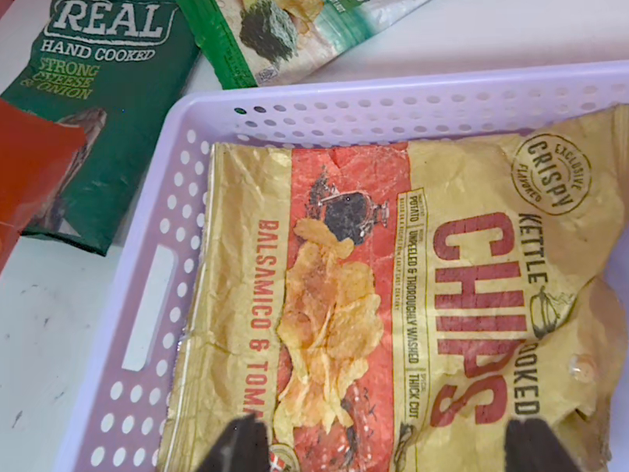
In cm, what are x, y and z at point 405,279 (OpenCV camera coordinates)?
(5.6, 2.3, 31.6)

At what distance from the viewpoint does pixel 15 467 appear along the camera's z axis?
413mm

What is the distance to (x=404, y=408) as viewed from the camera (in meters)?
0.303

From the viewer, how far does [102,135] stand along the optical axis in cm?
45.7

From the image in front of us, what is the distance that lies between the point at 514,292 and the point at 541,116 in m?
0.102

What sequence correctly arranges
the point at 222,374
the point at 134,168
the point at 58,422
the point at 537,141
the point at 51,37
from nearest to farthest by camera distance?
the point at 537,141
the point at 222,374
the point at 58,422
the point at 134,168
the point at 51,37

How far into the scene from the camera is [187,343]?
0.359 meters

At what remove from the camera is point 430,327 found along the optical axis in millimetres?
302

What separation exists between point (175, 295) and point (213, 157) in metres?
0.087

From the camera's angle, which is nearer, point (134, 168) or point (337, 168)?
point (337, 168)

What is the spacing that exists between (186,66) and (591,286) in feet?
1.238

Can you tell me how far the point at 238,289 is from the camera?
365mm

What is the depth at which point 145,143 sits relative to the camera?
463 millimetres

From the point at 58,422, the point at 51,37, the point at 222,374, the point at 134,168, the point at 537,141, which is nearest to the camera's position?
the point at 537,141

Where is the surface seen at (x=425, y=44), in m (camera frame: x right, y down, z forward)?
(0.090, -0.145, 0.401)

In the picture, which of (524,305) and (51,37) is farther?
(51,37)

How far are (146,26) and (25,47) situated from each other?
6.59 inches

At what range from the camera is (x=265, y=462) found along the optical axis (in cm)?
10.1

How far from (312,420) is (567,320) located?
160 mm

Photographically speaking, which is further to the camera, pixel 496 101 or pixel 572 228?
pixel 496 101

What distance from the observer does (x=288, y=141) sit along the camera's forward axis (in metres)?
0.382

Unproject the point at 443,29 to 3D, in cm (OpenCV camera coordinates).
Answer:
(10.5, -15.7, 39.8)

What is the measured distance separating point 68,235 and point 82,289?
0.040m
